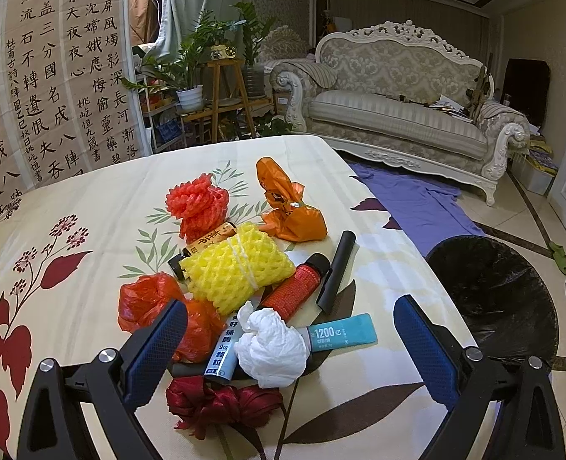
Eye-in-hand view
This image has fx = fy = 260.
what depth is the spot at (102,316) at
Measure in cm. I'd say 17.8 cm.
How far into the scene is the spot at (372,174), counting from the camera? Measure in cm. About 161.4 cm from the camera.
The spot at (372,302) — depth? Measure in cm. That's 19.3 cm.
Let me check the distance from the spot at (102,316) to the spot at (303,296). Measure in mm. That's roughly 181 mm.
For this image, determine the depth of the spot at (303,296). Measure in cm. That's 18.3 cm.
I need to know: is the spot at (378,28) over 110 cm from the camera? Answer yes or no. yes
